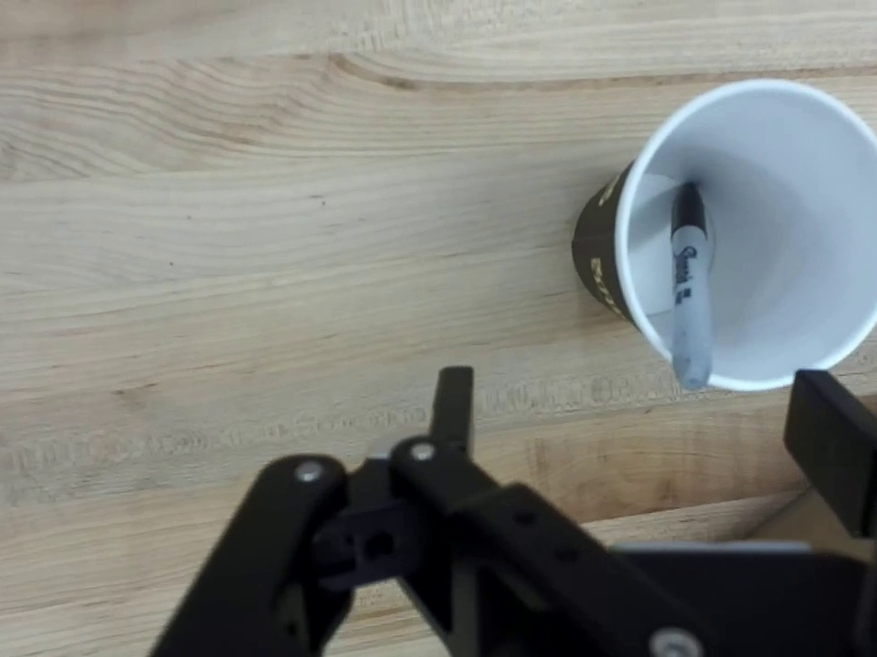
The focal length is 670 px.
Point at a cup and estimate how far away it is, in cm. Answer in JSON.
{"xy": [780, 153], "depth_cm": 22.3}
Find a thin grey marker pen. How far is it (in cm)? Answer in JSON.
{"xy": [691, 240], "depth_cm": 22.9}
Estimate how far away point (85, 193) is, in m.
0.26
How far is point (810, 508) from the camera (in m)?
0.30
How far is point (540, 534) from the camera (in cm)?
8.9
